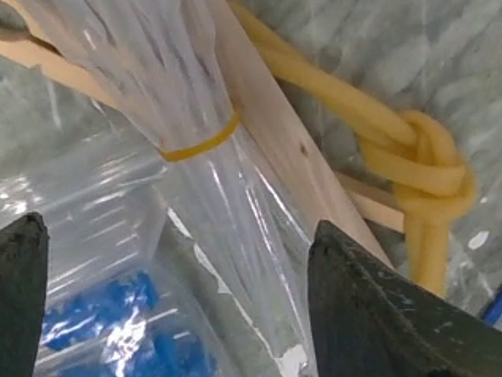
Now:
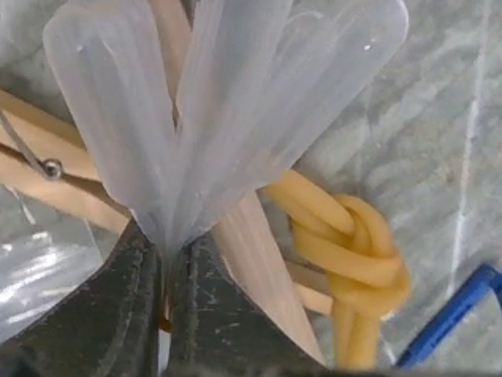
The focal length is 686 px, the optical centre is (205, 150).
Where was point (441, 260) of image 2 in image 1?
out of view
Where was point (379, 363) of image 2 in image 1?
[475, 296]
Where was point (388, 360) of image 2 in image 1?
[483, 290]
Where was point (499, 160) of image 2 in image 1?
out of view
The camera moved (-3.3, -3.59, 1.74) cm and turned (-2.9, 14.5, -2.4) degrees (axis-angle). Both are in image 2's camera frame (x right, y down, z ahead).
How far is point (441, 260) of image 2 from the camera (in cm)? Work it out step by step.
Match in image 1: out of view, so can't triangulate
Depth by eye ≈ 24.2 cm
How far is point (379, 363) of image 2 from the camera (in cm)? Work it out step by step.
Match in image 1: (475, 296)
Lens distortion: small
Without the rotation = (475, 296) rotated by (2.9, -14.5, 2.4) degrees = (282, 259)
Shift in y = 259 - 363 = -104 px
Pixels from centre = 259 - 150 = 109 px
Depth = (focal length × move down - pixels from centre × move ahead) / shift = (686 × (-3.59) - 109 × 1.74) / (-104) = (-2462.74 - 189.66) / (-104) = -2652.4 / (-104) = 25.5 cm
